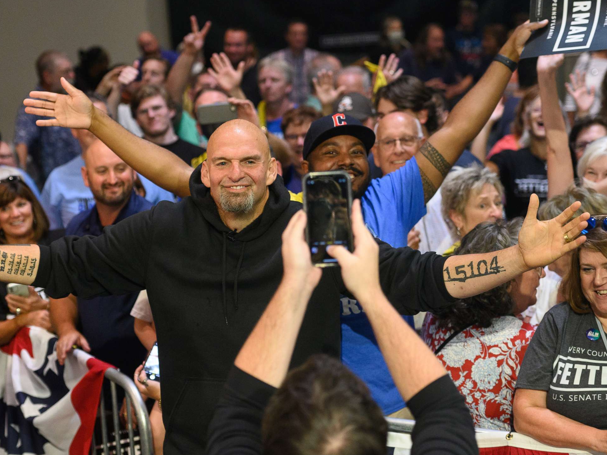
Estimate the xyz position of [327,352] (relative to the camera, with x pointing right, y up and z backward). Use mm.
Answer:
(69, -365, -2440)

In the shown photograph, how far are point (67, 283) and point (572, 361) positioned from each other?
63.1 inches

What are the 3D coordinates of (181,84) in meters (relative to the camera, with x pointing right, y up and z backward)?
(-0.98, 1.16, -6.68)

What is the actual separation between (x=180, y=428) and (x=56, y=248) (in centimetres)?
68

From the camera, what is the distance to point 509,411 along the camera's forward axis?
2.85m

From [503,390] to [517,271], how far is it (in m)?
0.67

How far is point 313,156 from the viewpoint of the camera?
3.41 m

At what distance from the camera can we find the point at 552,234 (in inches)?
89.7

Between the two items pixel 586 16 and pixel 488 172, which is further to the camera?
pixel 488 172

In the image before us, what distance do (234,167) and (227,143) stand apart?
88 millimetres

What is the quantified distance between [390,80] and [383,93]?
654 millimetres

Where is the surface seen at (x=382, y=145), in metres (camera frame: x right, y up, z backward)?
(0.39, 0.41, -4.13)

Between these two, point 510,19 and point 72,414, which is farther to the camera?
point 510,19

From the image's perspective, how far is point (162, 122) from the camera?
212 inches

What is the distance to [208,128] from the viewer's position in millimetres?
4681

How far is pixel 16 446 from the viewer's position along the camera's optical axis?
388 centimetres

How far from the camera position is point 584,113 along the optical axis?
5.57 meters

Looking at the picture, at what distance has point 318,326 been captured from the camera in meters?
2.41

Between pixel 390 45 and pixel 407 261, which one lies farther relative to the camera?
pixel 390 45

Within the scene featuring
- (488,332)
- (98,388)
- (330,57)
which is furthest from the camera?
(330,57)

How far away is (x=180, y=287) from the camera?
8.26 feet

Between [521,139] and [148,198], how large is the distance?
7.97 feet

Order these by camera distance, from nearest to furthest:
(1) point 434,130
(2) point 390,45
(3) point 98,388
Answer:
1. (3) point 98,388
2. (1) point 434,130
3. (2) point 390,45
